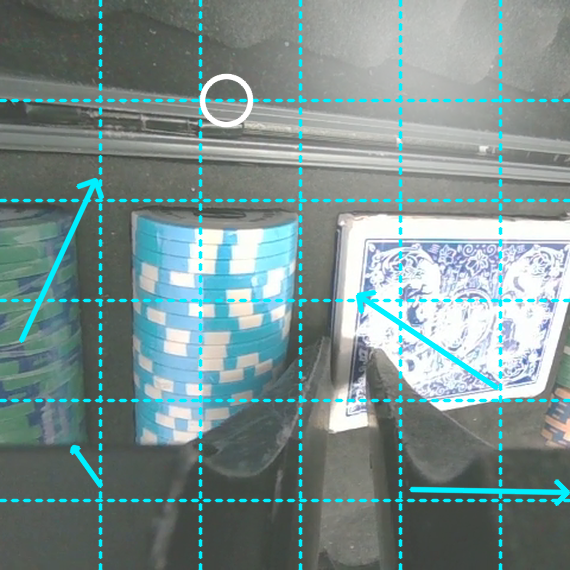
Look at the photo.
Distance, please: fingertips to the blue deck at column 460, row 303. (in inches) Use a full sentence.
The Euclidean distance from the gripper fingertips to the blue deck at column 460, row 303 is 1.5 in.

